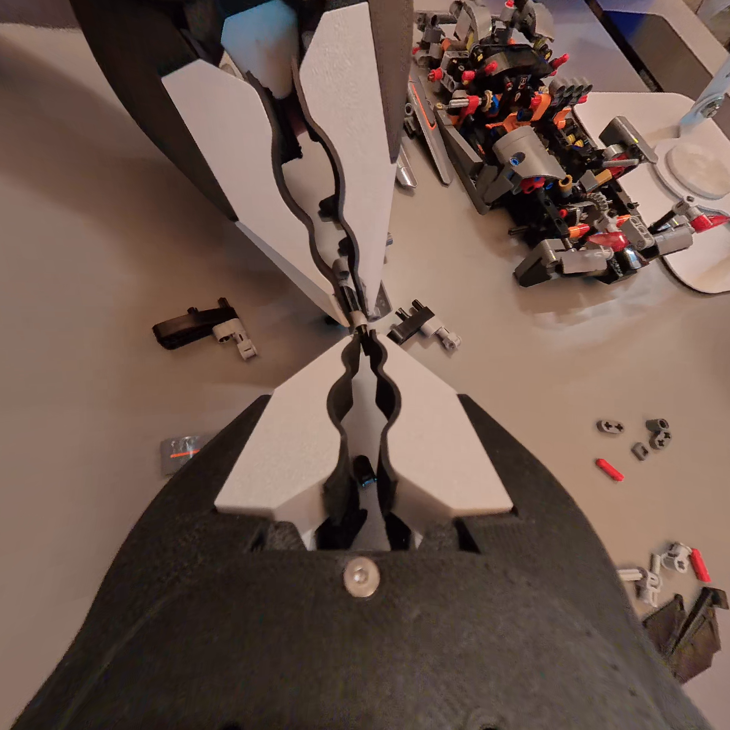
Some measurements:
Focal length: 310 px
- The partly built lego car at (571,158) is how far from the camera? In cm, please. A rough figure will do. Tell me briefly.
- 21 cm, roughly.
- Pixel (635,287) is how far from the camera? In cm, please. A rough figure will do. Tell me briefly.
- 23 cm, roughly.
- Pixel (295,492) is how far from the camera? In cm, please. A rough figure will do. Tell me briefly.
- 7 cm, roughly.
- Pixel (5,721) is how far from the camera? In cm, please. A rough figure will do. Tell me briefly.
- 11 cm, roughly.
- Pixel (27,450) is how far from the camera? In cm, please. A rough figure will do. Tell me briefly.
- 14 cm, roughly.
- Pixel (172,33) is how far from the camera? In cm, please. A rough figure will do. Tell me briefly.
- 9 cm, roughly.
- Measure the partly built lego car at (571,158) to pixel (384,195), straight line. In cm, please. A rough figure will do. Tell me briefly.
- approx 18 cm
